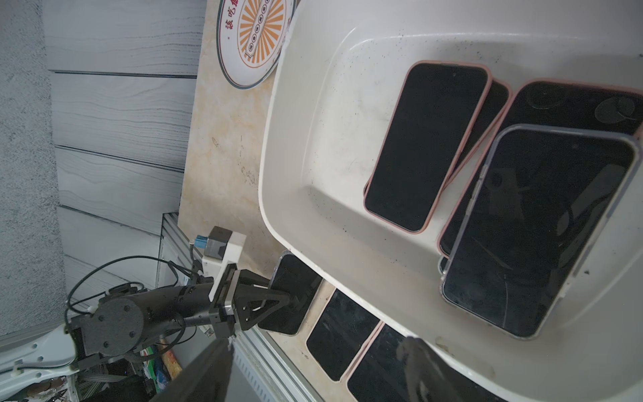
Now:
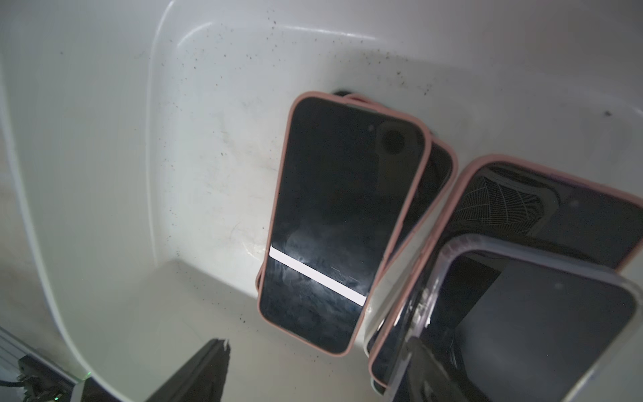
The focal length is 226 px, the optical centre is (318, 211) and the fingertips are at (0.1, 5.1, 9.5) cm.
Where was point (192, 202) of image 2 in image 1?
[329, 147]
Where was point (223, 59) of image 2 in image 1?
[367, 60]
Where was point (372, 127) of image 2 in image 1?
[455, 74]
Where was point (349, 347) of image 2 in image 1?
[424, 226]
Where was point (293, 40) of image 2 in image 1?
[412, 43]
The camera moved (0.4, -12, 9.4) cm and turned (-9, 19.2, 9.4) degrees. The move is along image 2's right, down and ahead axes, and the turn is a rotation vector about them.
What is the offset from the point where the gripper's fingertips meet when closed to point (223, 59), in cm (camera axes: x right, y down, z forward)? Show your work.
Match in image 1: (367, 60)
Lens distortion: small, but non-square pixels can throw off triangulation
Depth: about 14.9 cm
Right of the camera: about -6.3 cm
Down from the camera: about -9.4 cm
Offset = (right, down, depth) - fingertips = (-6.3, -9.4, 14.9) - (0.1, 5.1, 9.5) = (-6.4, -14.5, 5.4) cm
Would closing now pinch that exact spot? no
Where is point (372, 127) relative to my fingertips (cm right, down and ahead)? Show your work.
Match in image 1: (455, 74)
Lens distortion: small, but non-square pixels can throw off triangulation
Depth: about 10.8 cm
Right of the camera: about 2.6 cm
Down from the camera: about -3.8 cm
Offset = (right, down, depth) - fingertips = (2.6, -3.8, 10.8) - (0.1, 5.1, 9.5) = (2.5, -8.9, 1.3) cm
Would closing now pinch that exact spot? no
